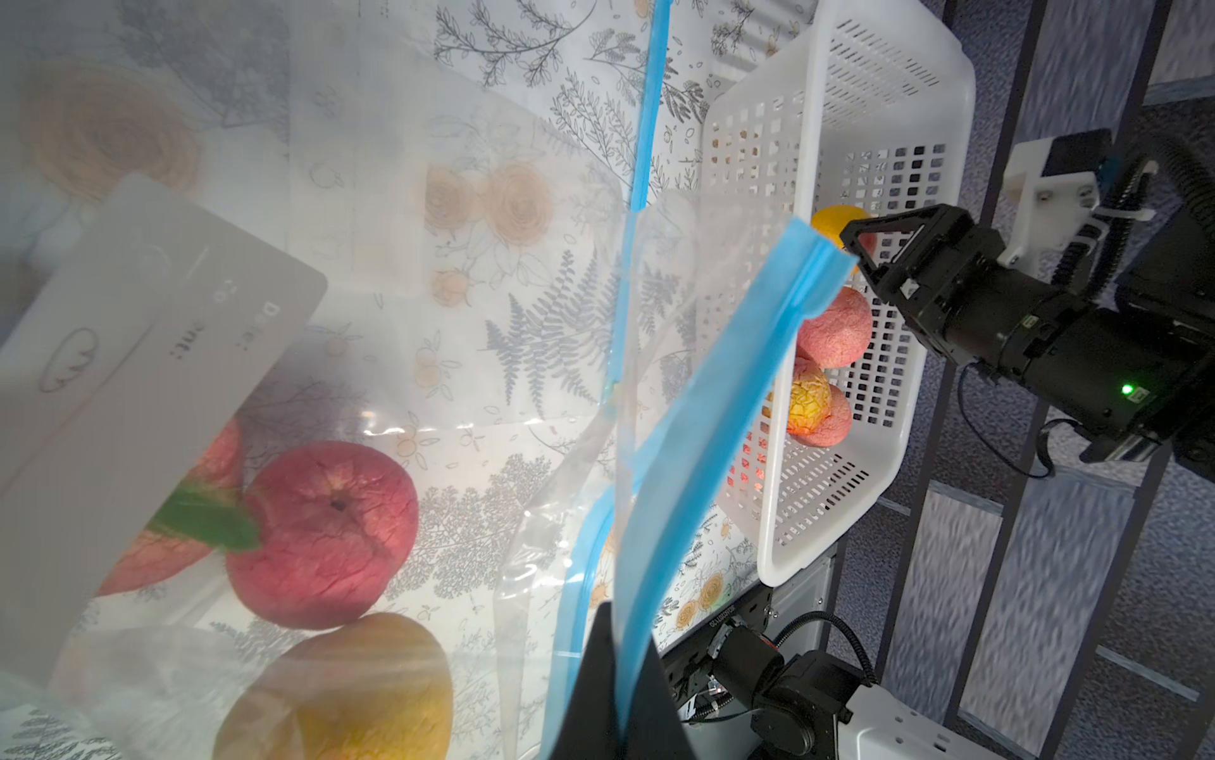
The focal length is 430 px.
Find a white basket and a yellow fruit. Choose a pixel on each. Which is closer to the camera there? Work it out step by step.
White basket: pixel (875, 72), depth ≈ 29.9 cm
Yellow fruit: pixel (812, 389), depth ≈ 37.0 cm
Comparison: 29.9 < 37.0
Closer: white basket
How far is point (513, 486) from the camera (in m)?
0.269
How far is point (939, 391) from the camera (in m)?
0.558
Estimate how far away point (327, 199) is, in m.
0.179
